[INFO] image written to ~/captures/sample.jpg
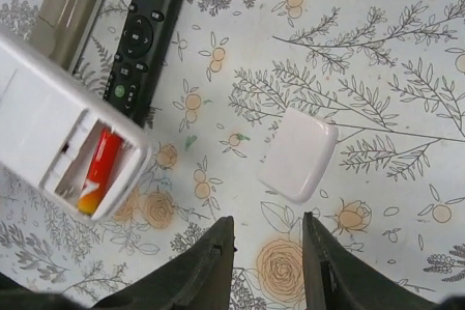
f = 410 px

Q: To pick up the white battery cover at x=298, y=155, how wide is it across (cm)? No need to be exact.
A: 4
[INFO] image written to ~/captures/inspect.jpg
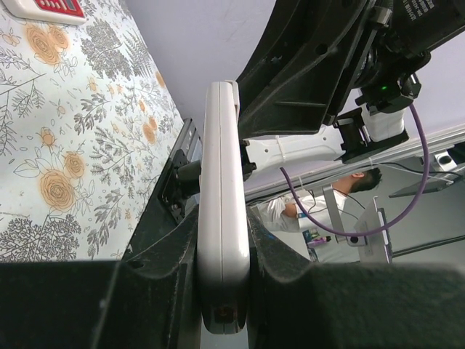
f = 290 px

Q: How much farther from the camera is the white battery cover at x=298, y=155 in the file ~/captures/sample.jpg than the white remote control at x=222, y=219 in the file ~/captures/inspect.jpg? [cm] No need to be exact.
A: 14
